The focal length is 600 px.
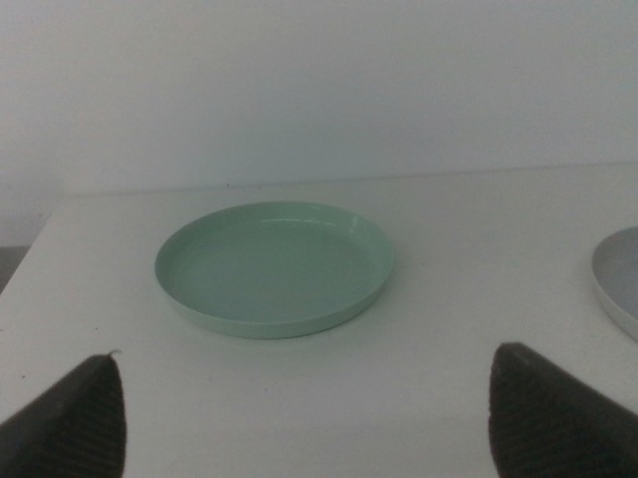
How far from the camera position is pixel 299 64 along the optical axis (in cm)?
57.5

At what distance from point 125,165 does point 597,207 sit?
456 mm

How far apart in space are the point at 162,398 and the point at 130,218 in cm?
25.9

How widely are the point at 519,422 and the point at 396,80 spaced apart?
1.718 ft

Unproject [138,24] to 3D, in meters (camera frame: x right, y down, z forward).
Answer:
(-0.164, -0.195, 0.542)

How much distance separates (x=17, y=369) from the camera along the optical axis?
38.1cm

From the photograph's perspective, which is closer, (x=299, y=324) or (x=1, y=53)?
(x=299, y=324)

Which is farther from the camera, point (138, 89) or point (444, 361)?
point (138, 89)

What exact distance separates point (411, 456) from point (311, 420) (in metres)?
0.058

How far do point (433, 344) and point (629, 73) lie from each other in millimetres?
399

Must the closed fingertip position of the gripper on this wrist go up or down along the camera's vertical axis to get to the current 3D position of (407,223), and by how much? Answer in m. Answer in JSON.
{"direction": "up", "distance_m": 0.045}

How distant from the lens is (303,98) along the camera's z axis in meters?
0.592

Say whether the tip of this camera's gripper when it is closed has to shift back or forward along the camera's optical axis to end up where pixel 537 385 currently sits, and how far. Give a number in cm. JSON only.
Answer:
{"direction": "back", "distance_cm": 1.9}

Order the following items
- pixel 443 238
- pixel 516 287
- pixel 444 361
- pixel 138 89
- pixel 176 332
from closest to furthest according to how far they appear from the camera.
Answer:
pixel 444 361
pixel 176 332
pixel 516 287
pixel 443 238
pixel 138 89

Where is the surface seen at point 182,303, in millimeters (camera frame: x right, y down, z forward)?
(-99, 47, 434)

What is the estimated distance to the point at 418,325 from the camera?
416 mm

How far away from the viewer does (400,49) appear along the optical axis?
581 millimetres

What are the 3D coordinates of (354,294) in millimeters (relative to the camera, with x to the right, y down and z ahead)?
(26, 41, 445)

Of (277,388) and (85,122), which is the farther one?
(85,122)

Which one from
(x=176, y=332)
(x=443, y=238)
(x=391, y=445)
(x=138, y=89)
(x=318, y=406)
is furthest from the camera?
(x=138, y=89)

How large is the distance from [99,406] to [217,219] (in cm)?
43.0

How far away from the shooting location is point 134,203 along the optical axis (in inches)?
23.65

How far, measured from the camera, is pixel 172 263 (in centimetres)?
47.6

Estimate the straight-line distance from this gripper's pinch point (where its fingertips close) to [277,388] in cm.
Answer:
25.3

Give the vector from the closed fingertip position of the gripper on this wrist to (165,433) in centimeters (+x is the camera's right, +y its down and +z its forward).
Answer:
(-8.3, 7.7, 21.2)

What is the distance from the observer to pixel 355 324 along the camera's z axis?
0.418 m

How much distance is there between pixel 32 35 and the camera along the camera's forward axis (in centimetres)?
53.6
